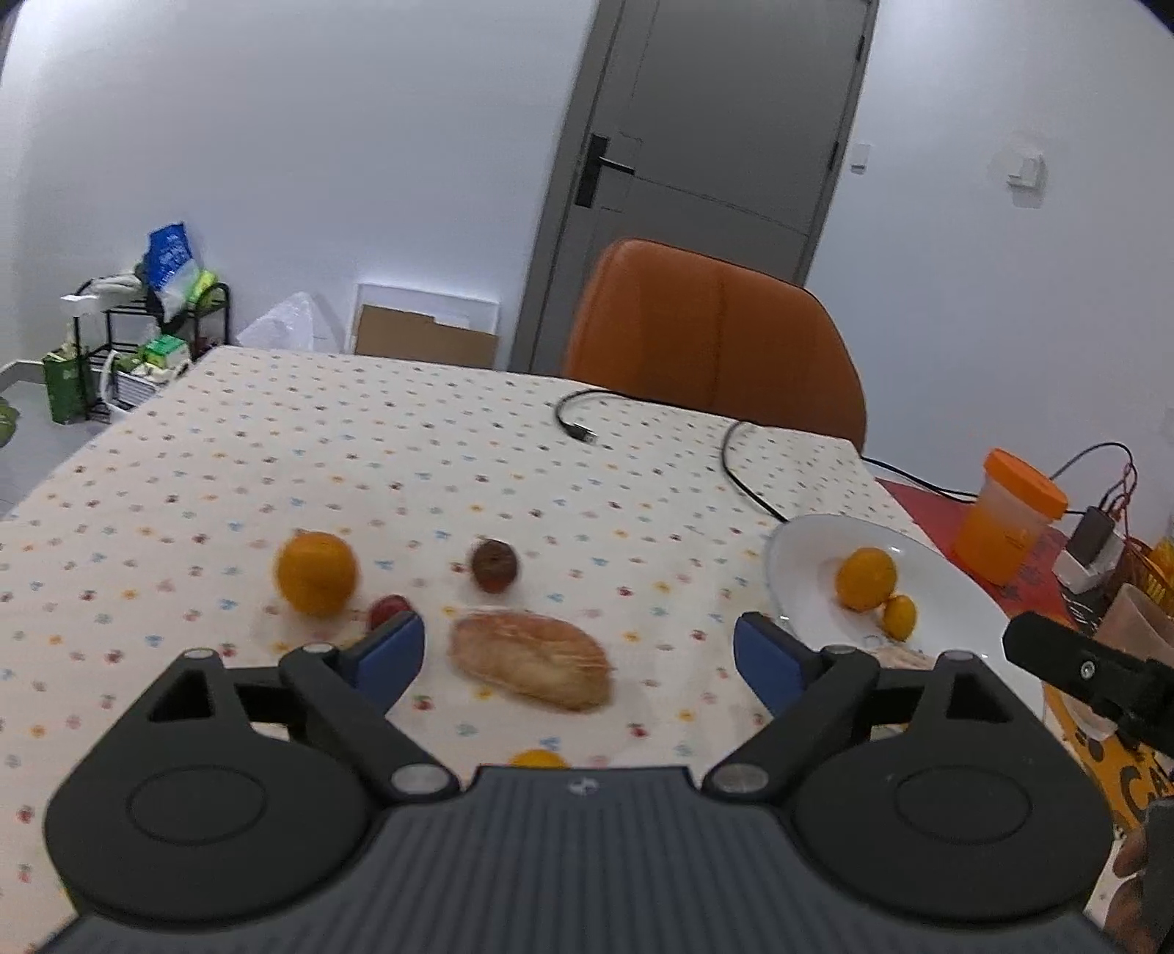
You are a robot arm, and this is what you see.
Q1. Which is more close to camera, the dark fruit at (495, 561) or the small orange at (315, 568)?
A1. The small orange.

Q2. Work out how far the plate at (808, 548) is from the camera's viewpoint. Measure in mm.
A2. 322 mm.

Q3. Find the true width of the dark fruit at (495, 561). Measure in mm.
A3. 25 mm.

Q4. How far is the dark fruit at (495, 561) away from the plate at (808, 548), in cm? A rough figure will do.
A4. 19 cm.

